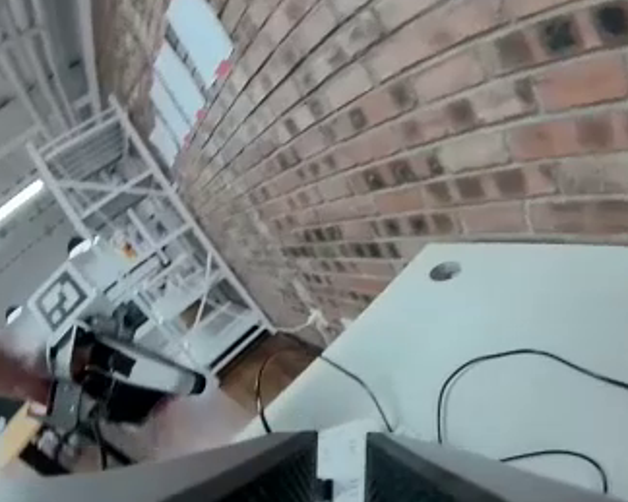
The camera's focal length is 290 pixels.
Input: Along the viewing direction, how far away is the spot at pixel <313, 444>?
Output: Approximately 9.7 centimeters.
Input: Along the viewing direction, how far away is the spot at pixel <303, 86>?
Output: Approximately 58.9 centimeters.
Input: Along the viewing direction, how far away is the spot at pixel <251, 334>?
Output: Approximately 213.9 centimeters.
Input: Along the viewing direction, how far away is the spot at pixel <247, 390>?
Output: Approximately 173.1 centimeters.
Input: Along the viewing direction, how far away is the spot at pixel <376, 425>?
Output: Approximately 27.7 centimeters.
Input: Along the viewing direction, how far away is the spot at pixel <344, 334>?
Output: Approximately 46.3 centimeters.
